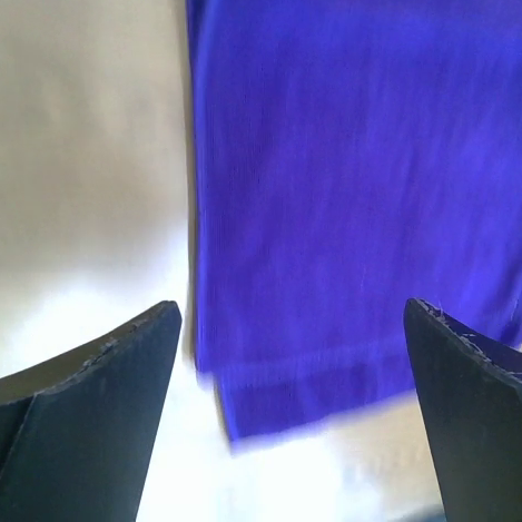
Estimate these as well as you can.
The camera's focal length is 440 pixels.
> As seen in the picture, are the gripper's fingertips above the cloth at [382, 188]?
no
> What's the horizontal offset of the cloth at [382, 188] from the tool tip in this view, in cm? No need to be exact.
6 centimetres to the right
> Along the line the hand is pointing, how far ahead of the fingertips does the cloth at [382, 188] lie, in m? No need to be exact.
roughly 0.12 metres
